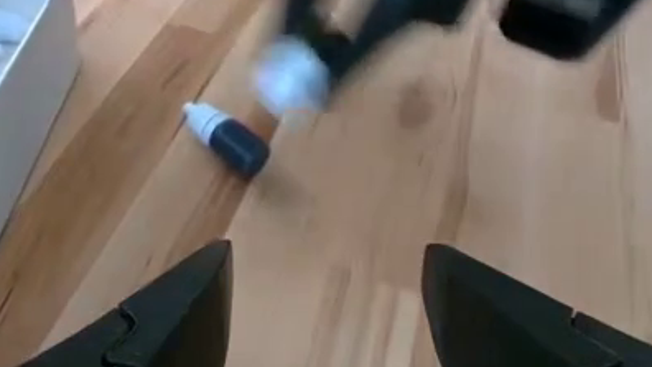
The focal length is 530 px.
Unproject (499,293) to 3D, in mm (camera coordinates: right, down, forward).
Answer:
(27, 17, 84)

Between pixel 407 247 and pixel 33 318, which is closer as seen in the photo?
pixel 33 318

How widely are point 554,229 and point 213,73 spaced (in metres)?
0.194

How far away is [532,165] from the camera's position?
28.8cm

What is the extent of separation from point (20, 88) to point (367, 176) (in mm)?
160

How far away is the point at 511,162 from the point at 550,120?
0.045 m

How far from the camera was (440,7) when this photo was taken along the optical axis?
0.715 ft

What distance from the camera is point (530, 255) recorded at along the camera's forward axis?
0.253 meters

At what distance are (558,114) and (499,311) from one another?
267mm

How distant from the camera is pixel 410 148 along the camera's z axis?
0.281 meters

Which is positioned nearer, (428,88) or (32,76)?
(32,76)

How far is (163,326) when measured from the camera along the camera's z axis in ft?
0.219

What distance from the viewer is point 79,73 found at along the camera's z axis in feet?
0.911

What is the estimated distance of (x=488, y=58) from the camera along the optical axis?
0.337 meters

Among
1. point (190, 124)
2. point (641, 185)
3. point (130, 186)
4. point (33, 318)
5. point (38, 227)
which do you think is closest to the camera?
point (33, 318)

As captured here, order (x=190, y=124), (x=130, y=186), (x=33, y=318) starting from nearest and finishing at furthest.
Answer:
(x=33, y=318)
(x=130, y=186)
(x=190, y=124)

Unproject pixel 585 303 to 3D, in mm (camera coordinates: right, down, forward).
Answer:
(114, 53, 242)

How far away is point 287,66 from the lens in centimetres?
18.6

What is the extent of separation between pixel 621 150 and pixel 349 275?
0.590 feet

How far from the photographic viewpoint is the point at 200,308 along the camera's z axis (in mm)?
76

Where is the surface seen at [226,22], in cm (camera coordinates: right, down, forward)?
(-6.1, -9.9, 32.1)

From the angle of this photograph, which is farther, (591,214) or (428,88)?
(428,88)
